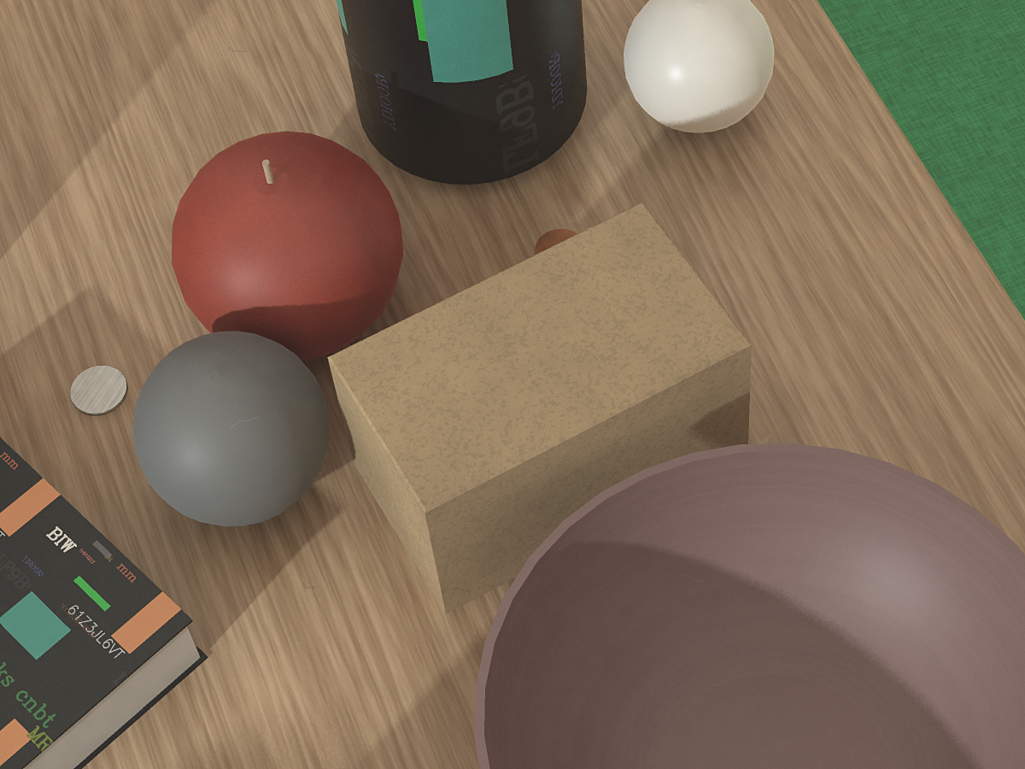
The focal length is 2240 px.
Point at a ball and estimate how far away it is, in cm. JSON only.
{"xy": [231, 428], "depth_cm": 73.3}
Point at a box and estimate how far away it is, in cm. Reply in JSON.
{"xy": [539, 397], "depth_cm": 72.0}
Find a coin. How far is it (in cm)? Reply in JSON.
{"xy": [98, 390], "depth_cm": 81.7}
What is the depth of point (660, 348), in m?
0.727
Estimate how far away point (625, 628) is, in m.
0.731
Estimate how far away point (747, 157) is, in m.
0.856
